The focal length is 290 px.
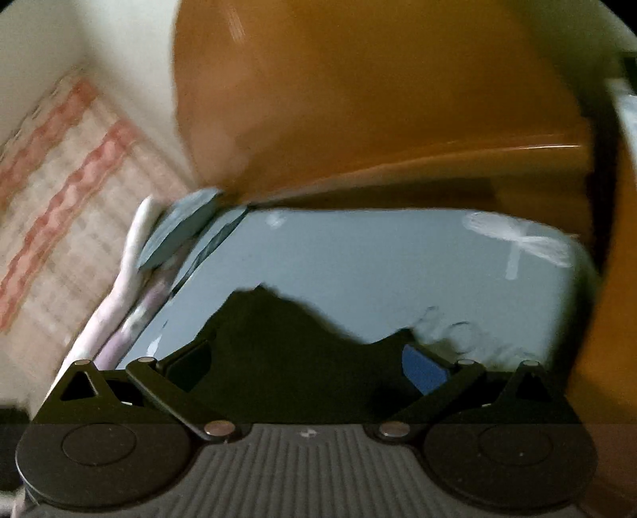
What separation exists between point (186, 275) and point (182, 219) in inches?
8.09

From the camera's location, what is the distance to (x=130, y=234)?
968 millimetres

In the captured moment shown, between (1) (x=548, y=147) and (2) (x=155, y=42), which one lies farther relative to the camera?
(2) (x=155, y=42)

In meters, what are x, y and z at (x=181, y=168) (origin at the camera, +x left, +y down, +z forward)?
(1.131, -0.908, 2.345)

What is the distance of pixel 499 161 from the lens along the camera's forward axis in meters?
0.187

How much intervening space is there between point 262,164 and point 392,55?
470mm

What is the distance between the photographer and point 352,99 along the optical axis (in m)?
0.281

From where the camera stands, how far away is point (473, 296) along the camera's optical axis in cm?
19.4

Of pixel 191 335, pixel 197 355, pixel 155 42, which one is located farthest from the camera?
pixel 155 42

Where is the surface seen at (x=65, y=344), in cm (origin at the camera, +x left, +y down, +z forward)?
(231.7, 70.6, 204.1)

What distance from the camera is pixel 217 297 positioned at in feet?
2.019

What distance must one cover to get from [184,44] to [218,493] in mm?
948

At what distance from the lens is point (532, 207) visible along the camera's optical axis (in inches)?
7.64

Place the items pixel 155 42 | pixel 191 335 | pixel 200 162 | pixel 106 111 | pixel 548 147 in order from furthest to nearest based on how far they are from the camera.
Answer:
pixel 106 111 > pixel 200 162 > pixel 155 42 > pixel 191 335 > pixel 548 147

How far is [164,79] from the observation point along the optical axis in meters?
1.133

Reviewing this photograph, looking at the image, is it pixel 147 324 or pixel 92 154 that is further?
pixel 92 154

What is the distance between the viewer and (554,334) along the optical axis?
129mm

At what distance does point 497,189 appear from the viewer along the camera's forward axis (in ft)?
0.712

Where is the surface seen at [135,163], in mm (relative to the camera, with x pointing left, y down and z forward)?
(1482, -925, 2103)

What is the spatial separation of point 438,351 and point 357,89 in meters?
0.262

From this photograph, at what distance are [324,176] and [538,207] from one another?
323 mm

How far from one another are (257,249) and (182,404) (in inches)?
23.55

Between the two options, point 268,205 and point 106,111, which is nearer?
point 268,205
